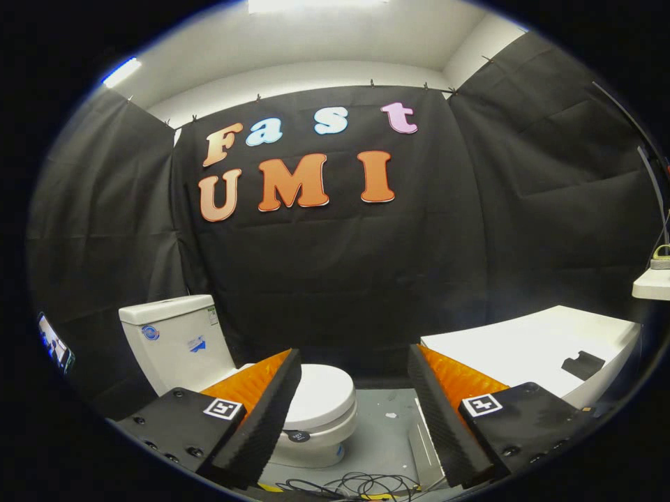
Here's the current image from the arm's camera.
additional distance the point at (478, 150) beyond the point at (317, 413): 621mm.
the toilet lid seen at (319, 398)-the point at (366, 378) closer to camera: The toilet lid seen at (319, 398).
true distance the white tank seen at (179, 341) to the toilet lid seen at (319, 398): 468mm.
